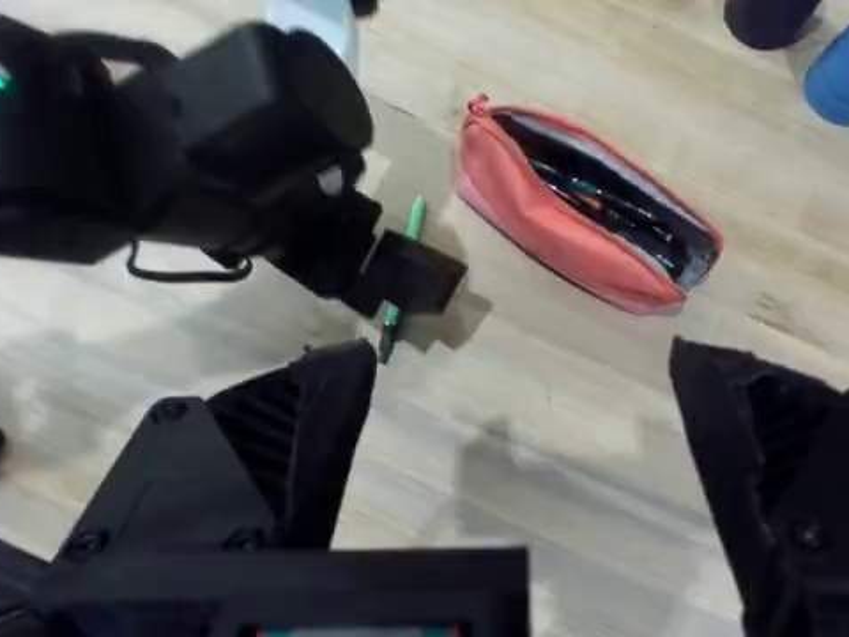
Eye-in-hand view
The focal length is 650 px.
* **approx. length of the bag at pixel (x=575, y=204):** 22.5 cm.
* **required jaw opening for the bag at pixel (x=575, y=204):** 10.2 cm.
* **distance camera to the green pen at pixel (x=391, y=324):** 53.4 cm.
